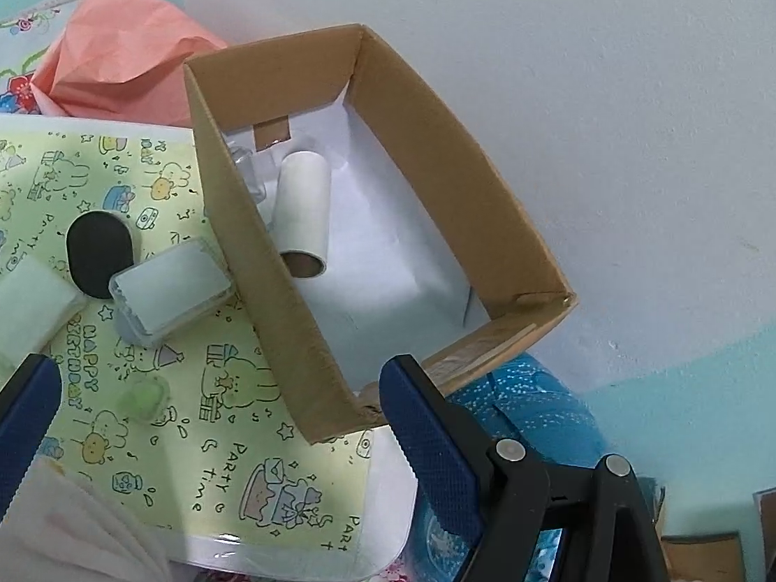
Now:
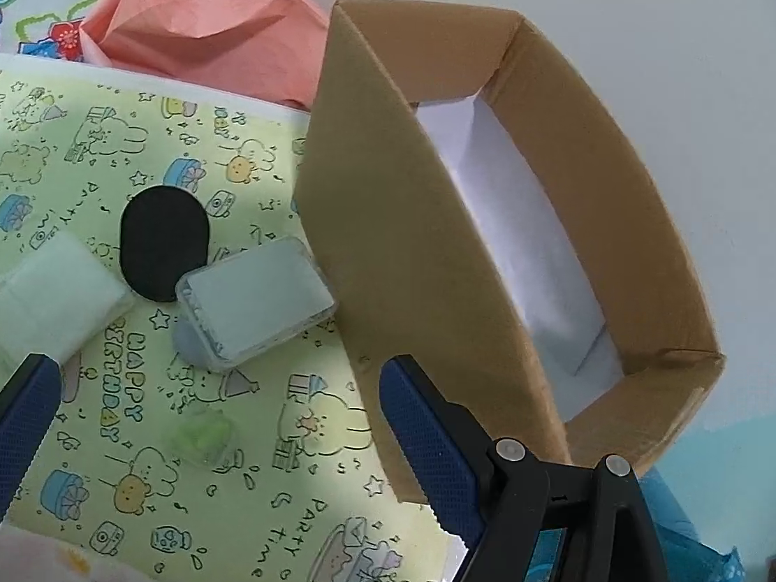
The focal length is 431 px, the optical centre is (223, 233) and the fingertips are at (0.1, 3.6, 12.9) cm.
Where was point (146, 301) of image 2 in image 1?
[94, 300]
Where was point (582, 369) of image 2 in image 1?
[466, 320]
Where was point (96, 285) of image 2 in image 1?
[56, 292]
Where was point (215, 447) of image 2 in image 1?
[153, 406]
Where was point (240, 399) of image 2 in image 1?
[170, 368]
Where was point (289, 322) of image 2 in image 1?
[195, 303]
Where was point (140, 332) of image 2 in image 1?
[91, 324]
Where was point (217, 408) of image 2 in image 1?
[153, 376]
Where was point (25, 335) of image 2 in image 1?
[8, 336]
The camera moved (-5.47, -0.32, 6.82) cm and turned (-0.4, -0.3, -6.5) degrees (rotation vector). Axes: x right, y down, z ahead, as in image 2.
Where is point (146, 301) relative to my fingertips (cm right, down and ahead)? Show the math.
Match in image 1: (94, 300)
Lens distortion: too large to triangulate
Depth ≈ 22.7 cm
Right of the camera ≈ -4.2 cm
Down from the camera ≈ 3.7 cm
From the fingertips = (right, down, depth) − fingertips = (-4.2, 3.7, 22.7) − (0.1, 3.6, 12.9) = (-4.3, 0.1, 9.8) cm
Would closing now pinch that exact spot? no
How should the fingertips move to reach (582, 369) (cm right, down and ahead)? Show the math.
Match in image 1: (466, 320)
Lens distortion: too large to triangulate
Depth ≈ 18.1 cm
Right of the camera ≈ 21.5 cm
Down from the camera ≈ 8.1 cm
From the fingertips = (right, down, depth) − fingertips = (21.5, 8.1, 18.1) − (0.1, 3.6, 12.9) = (21.4, 4.5, 5.2) cm
Would closing now pinch that exact spot? no
